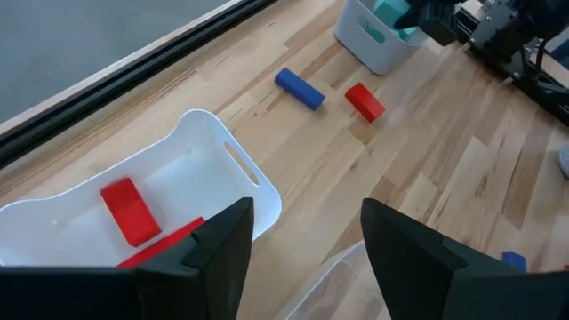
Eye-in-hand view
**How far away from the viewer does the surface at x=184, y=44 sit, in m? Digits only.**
0.396

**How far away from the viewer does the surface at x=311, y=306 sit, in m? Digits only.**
0.320

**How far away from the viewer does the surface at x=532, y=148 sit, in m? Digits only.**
0.527

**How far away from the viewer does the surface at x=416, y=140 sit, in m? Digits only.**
0.459

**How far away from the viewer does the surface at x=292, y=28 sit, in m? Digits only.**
0.483

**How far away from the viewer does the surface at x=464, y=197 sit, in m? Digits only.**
0.439

